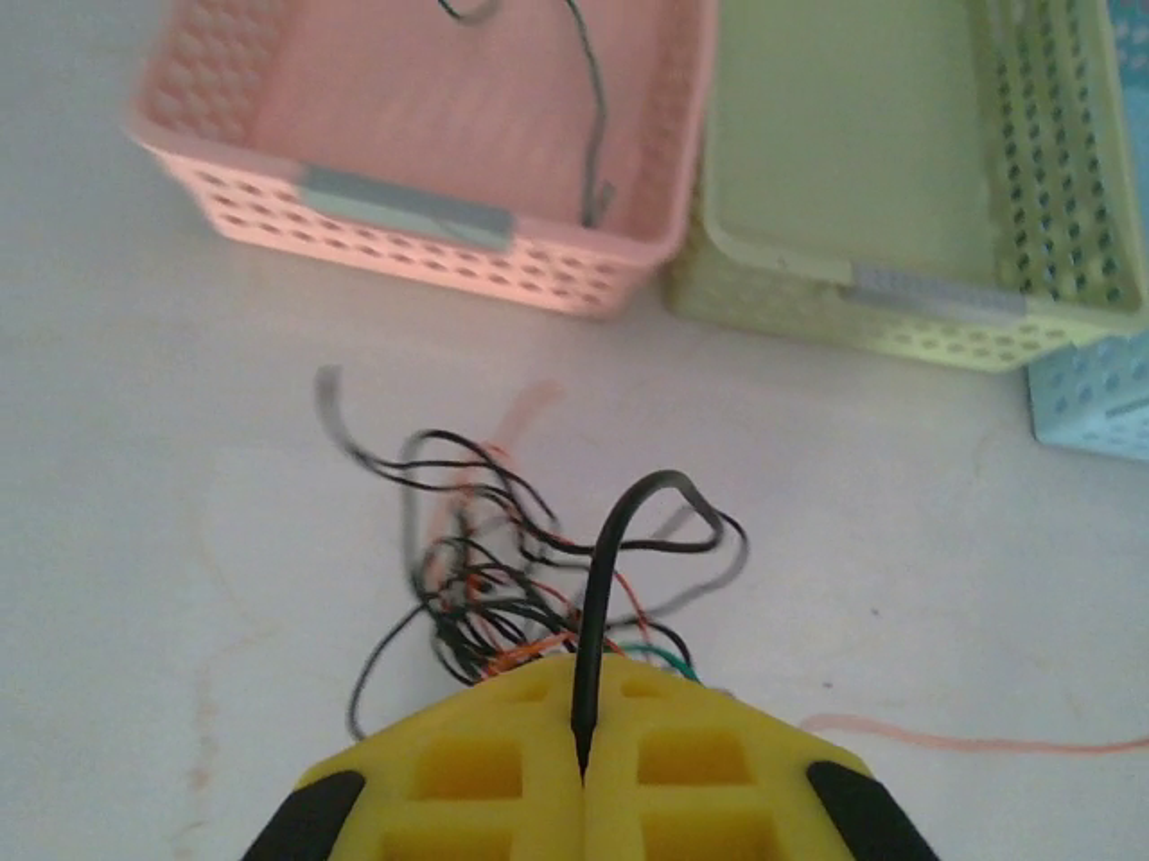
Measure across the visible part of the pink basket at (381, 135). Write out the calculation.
True size ≈ 20.4 cm
Edge pixels: (158, 158), (695, 158)
Size in pixels = 695 - 158 = 537 px
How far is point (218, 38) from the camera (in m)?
0.295
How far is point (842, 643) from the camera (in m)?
0.324
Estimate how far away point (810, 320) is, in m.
0.339
